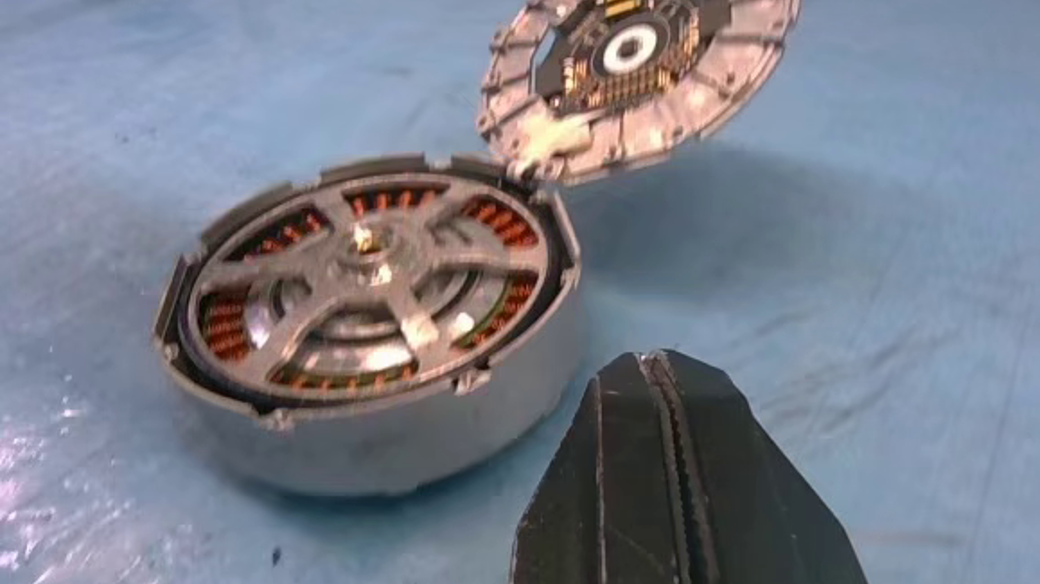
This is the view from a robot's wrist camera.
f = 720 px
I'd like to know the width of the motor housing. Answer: 87 millimeters
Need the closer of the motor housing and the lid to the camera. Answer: the motor housing
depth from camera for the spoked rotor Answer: 162 millimeters
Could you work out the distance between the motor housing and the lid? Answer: 122 millimeters
